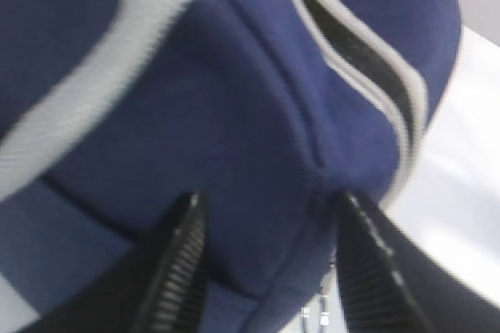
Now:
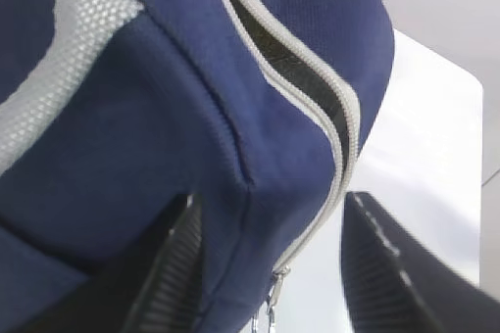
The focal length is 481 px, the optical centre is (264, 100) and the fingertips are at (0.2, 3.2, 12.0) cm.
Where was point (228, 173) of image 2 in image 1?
[298, 156]
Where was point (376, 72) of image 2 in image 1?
[442, 57]
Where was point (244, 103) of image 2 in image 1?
[310, 85]
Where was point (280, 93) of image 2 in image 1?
[343, 78]
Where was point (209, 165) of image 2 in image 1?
[277, 146]
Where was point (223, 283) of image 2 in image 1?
[285, 267]
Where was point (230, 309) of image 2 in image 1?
[289, 294]
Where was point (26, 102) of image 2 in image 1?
[92, 75]
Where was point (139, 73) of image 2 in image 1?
[208, 50]
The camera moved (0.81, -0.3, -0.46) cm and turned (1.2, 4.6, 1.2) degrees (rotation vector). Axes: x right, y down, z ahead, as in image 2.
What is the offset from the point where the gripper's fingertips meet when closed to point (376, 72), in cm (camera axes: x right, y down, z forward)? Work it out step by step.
In image 1: (442, 57)
Lens distortion: small
Without the rotation = (442, 57) rotated by (-1.2, -4.6, -1.2) degrees = (398, 65)
Disparity in x = 398 − 376 = 22 px
Pixels from centre = 398 − 264 = 134 px
Depth = (focal length × move right − pixels from centre × move ahead) / disparity = (481 × 0.81 − 134 × (-0.46)) / 22 = (389.61 − (-61.64)) / 22 = 451.25 / 22 = 20.5 cm
Right of the camera = (x − centre x) × depth / focal length = (376 − 264) × 20.5 / 481 = 4.8 cm
Down from the camera = (y − centre y) × depth / focal length = (72 − 100) × 20.5 / 481 = -1.2 cm
Offset = (right, down, depth) − fingertips = (4.8, -1.2, 20.5) − (0.2, 3.2, 12.0) = (4.6, -4.4, 8.5) cm
Between the fingers? no
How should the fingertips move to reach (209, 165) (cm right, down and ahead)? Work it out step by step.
In image 1: (277, 146)
Lens distortion: small
Without the rotation = (277, 146) rotated by (-1.2, -4.6, -1.2) degrees = (239, 156)
Disparity in x = 239 − 209 = 30 px
Pixels from centre = 239 − 264 = -25 px
Depth = (focal length × move right − pixels from centre × move ahead) / disparity = (481 × 0.81 − (-25) × (-0.46)) / 30 = (389.61 − 11.5) / 30 = 378.11 / 30 = 12.6 cm
Right of the camera = (x − centre x) × depth / focal length = (209 − 264) × 12.6 / 481 = -1.4 cm
Down from the camera = (y − centre y) × depth / focal length = (165 − 100) × 12.6 / 481 = 1.7 cm
Offset = (right, down, depth) − fingertips = (-1.4, 1.7, 12.6) − (0.2, 3.2, 12.0) = (-1.6, -1.5, 0.6) cm
Between the fingers? maybe
